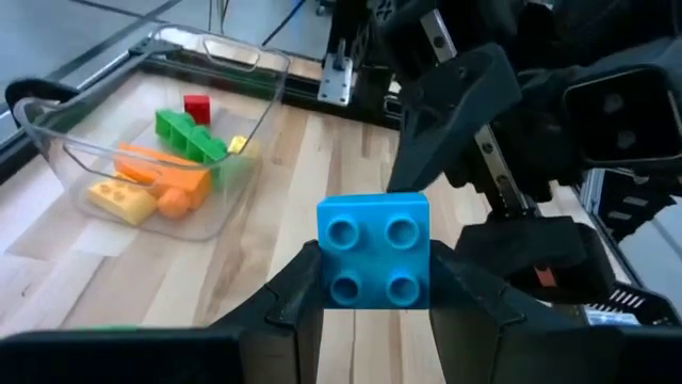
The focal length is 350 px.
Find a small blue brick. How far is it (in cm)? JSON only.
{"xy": [373, 225], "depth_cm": 9.3}
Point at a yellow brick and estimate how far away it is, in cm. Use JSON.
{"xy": [114, 195], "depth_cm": 31.9}
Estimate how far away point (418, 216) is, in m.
0.091
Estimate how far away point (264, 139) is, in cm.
44.7
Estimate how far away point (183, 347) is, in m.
0.035
